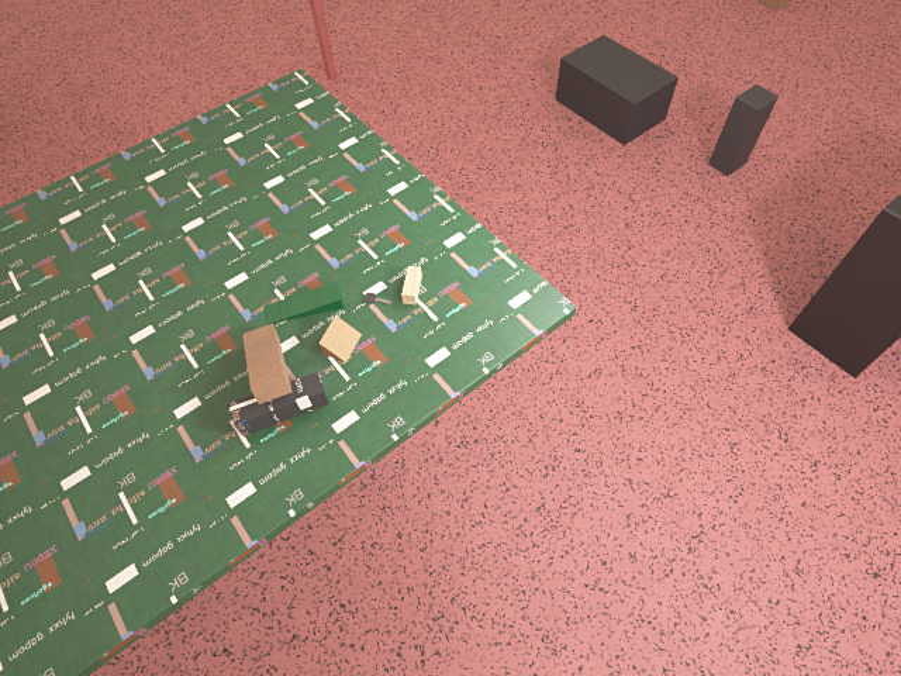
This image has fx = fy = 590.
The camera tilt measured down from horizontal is 57°.
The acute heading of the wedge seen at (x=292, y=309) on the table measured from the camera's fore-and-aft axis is 79°.
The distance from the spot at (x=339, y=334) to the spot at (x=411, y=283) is 6.1 in.
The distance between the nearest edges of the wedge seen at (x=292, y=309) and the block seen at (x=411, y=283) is 4.1 in.
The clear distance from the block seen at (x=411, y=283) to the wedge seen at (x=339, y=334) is 3.7 in.
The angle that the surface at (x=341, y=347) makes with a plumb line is 48°.
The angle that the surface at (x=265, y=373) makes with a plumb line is 70°.
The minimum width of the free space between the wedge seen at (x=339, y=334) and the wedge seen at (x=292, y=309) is 1.5 in.
